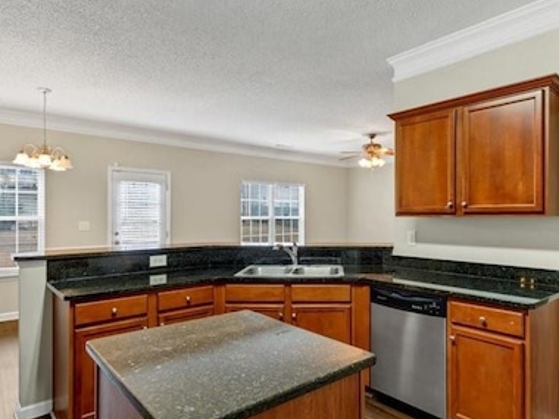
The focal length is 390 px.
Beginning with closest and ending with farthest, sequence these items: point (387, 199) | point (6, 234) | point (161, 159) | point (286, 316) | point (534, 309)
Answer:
point (534, 309) < point (286, 316) < point (6, 234) < point (161, 159) < point (387, 199)

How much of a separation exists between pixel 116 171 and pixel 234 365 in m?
5.63

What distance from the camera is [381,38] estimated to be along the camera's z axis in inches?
118

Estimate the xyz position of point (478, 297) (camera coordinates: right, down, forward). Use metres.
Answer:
(1.16, 0.51, 2.12)

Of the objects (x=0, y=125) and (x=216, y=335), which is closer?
(x=216, y=335)

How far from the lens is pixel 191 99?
15.7 ft

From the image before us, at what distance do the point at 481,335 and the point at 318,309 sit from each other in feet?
3.99

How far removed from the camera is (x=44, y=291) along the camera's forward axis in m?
2.92

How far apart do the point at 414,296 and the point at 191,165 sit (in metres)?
5.26

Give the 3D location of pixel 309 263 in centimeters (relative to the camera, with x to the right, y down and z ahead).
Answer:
(31, 52, 370)

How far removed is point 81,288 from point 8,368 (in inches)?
76.0

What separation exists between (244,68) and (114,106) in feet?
7.30

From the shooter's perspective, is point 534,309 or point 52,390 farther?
point 52,390

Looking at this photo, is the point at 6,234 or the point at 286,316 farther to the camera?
the point at 6,234

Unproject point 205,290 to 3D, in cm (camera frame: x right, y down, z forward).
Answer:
(-54, 62, 304)

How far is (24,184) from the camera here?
18.8ft

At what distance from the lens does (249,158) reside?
7658mm

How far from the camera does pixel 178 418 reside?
923 mm

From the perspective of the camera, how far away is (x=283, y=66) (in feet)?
12.2

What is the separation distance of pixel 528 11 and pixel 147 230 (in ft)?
18.9

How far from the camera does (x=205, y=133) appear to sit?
660cm

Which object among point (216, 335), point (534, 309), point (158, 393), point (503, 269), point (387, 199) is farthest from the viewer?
point (387, 199)

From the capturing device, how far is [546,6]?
7.71 feet
